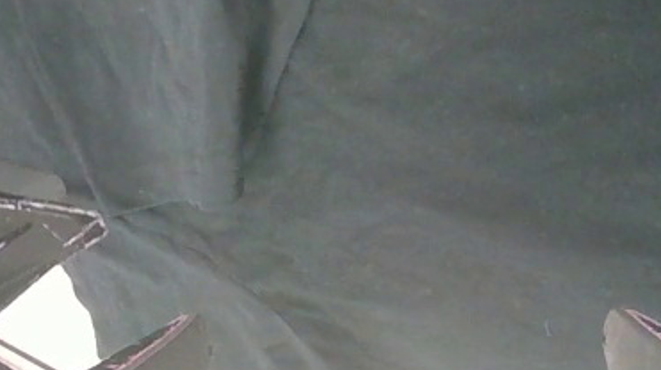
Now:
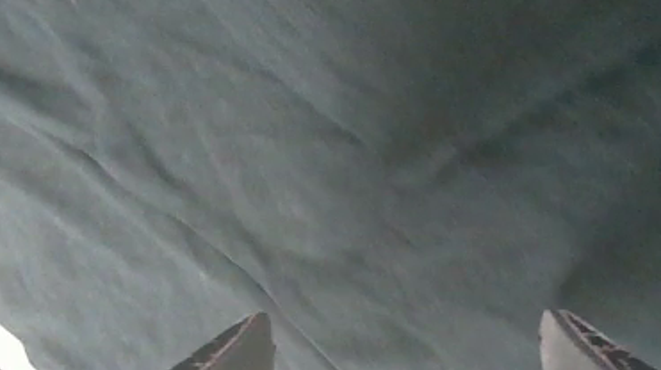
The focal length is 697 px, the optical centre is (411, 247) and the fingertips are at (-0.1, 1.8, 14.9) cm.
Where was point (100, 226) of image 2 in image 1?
[134, 260]
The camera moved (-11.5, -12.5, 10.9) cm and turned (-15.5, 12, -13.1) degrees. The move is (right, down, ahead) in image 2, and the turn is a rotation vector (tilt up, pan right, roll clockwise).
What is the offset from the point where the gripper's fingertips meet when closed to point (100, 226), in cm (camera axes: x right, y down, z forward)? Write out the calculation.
In image 1: (134, 260)
Lens distortion: small
With the camera's turn undone = (134, 260) rotated by (15.5, -12, 13.1) degrees = (-43, -36)
Shift in y = -36 − 226 = -262 px
Pixels from centre = -36 − 247 = -283 px
Depth = (focal length × move down − pixels from centre × move ahead) ÷ shift = (697 × (-12.5) − (-283) × 10.9) ÷ (-262) = (-8712.5 − (-3084.7)) ÷ (-262) = -5627.8 ÷ (-262) = 21.5 cm
Right of the camera = (x − centre x) × depth ÷ focal length = (100 − 411) × 21.5 ÷ 697 = -9.6 cm
Down from the camera = (y − centre y) × depth ÷ focal length = (226 − 247) × 21.5 ÷ 697 = -0.6 cm
Offset = (right, down, depth) − fingertips = (-9.6, -0.6, 21.5) − (-0.1, 1.8, 14.9) = (-9.5, -2.4, 6.6) cm
Is that point where the fingertips would close? no
